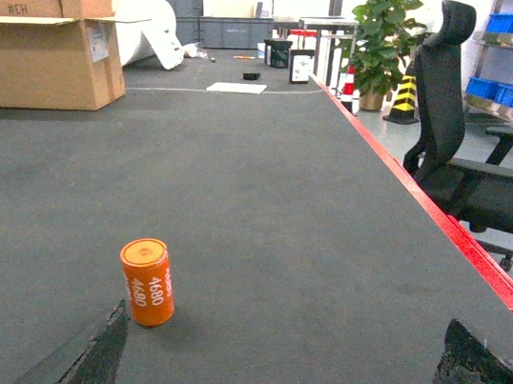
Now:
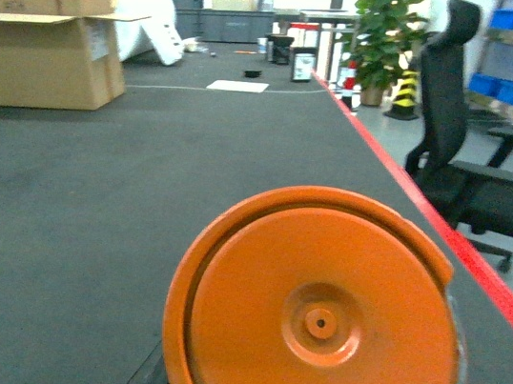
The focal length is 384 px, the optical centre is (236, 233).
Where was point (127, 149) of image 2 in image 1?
[127, 145]
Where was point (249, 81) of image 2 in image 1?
[247, 83]
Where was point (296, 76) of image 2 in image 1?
[293, 78]
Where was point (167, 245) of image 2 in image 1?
[165, 230]
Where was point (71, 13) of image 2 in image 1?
[72, 16]
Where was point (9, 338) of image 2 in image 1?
[9, 314]
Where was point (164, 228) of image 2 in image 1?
[162, 215]
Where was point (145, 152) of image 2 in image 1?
[144, 148]
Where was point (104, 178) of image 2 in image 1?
[104, 171]
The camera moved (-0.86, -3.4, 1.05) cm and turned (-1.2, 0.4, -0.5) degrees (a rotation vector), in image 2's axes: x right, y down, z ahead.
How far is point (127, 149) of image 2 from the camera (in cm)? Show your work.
In image 1: (127, 145)
Lens distortion: small
With the camera's turn undone = (127, 145) rotated by (1.2, -0.4, 0.5) degrees = (124, 135)
Disparity in y = 135 - 149 = -14 px
Pixels from centre = 135 - 233 = -98 px
Depth = (focal length * move down - pixels from centre * move ahead) / disparity = (384 * (-3.4) - (-98) * 1.05) / (-14) = (-1305.6 - (-102.9)) / (-14) = -1202.7 / (-14) = 85.9 cm
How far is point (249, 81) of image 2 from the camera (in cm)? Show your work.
In image 1: (247, 83)
Lens distortion: small
With the camera's turn undone = (247, 83) rotated by (1.2, -0.4, 0.5) degrees = (246, 74)
Disparity in y = 74 - 81 = -7 px, too small to triangulate
Depth ~ 157.7 cm
